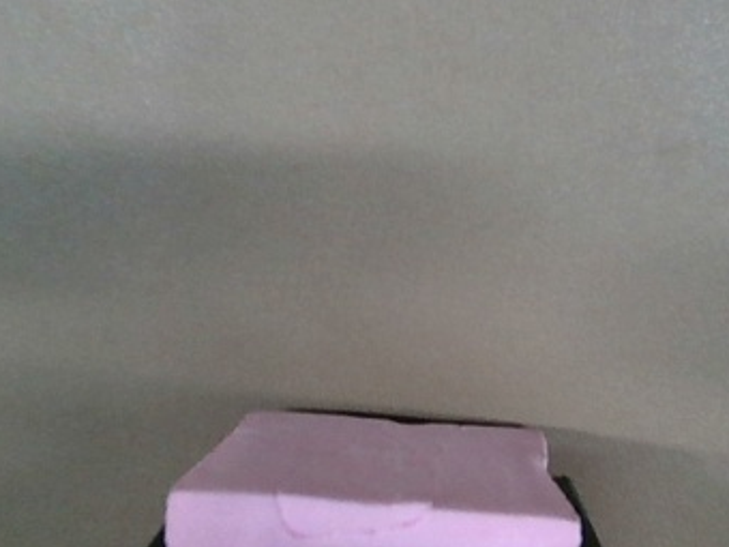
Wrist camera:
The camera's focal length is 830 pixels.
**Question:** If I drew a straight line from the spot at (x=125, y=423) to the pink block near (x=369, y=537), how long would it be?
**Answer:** 9 cm

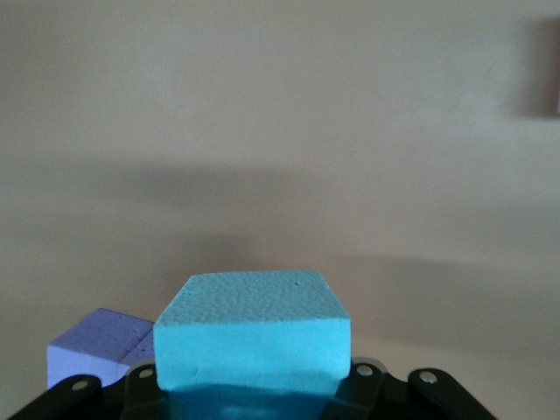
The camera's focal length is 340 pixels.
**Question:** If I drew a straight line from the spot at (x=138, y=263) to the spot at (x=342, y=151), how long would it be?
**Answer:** 20 cm

